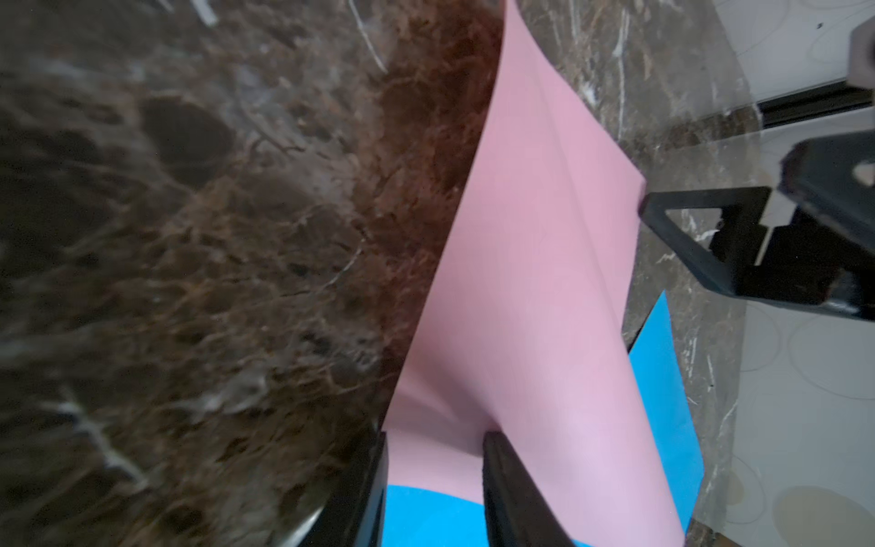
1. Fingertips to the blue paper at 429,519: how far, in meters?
0.037 m.
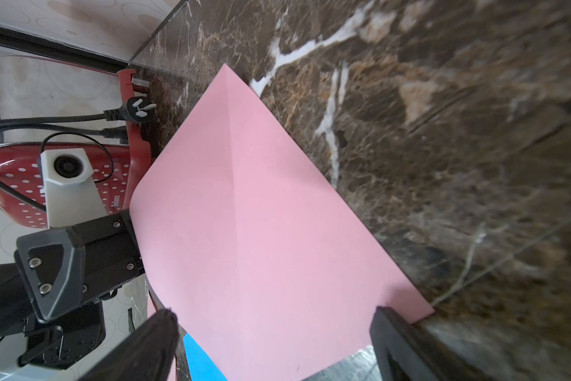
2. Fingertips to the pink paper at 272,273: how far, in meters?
0.049 m.
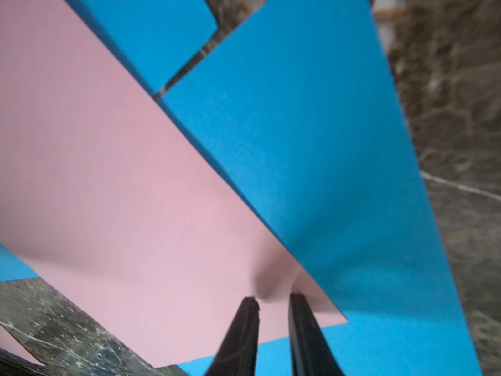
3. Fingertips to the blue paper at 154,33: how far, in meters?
0.103 m.
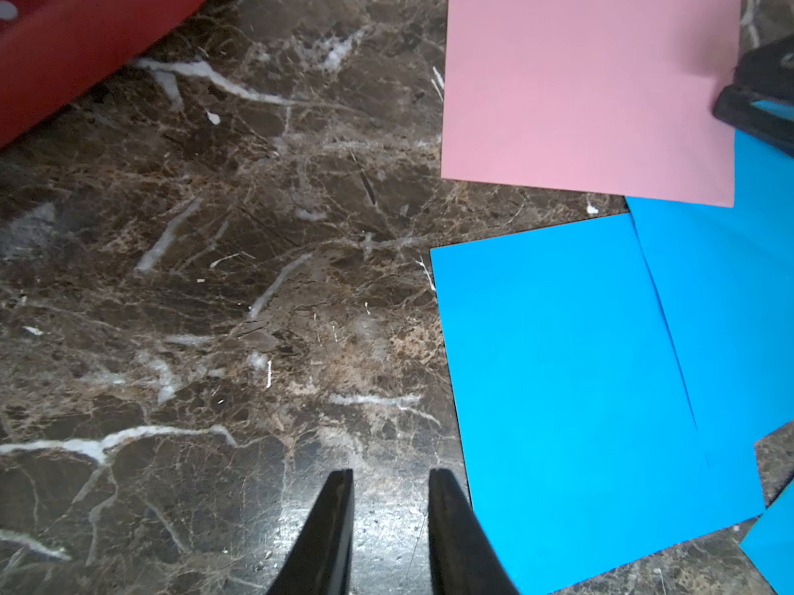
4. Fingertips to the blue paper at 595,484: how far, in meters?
0.164 m.
